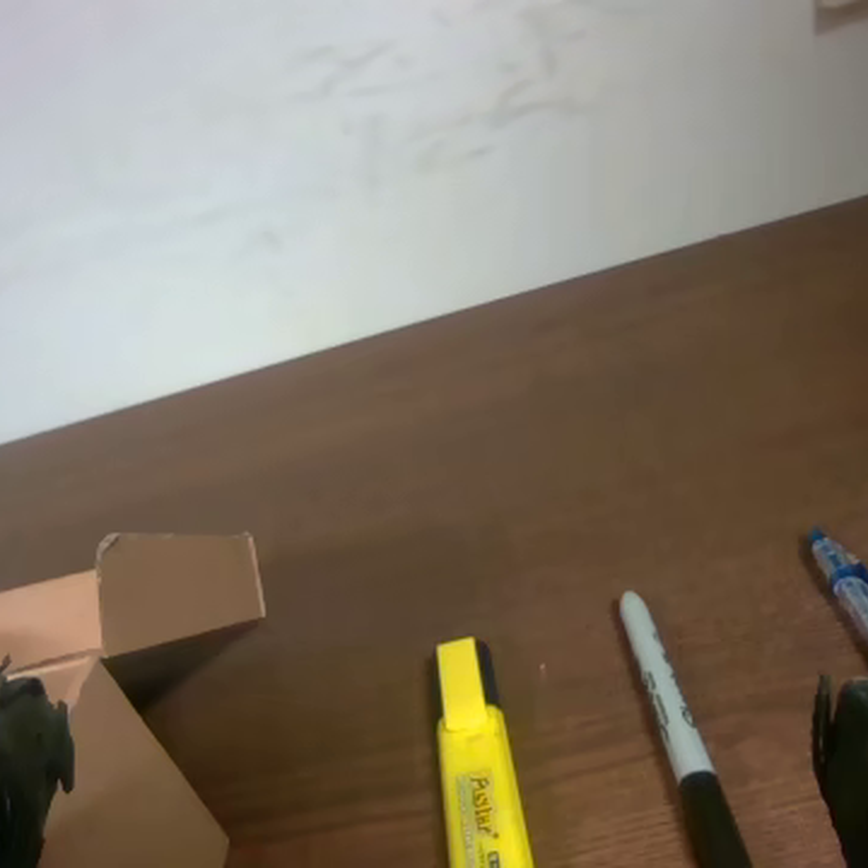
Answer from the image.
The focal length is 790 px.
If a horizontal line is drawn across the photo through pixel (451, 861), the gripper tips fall above it.
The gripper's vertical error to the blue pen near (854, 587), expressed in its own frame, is 10 centimetres down.
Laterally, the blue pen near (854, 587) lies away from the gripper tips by 15 centimetres to the right.
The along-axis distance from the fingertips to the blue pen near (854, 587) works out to 17 centimetres.
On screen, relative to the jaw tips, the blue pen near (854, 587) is higher.
